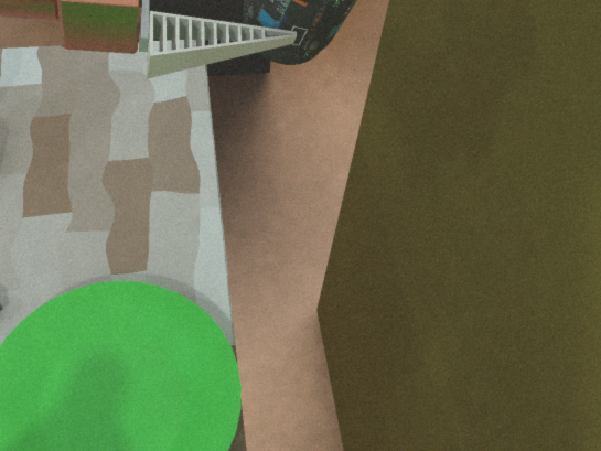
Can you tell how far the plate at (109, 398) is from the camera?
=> around 0.571 meters
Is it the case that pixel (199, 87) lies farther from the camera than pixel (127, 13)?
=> yep
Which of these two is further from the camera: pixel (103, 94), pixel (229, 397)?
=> pixel (103, 94)
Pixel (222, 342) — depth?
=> around 0.595 meters
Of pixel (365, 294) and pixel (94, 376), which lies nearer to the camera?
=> pixel (94, 376)
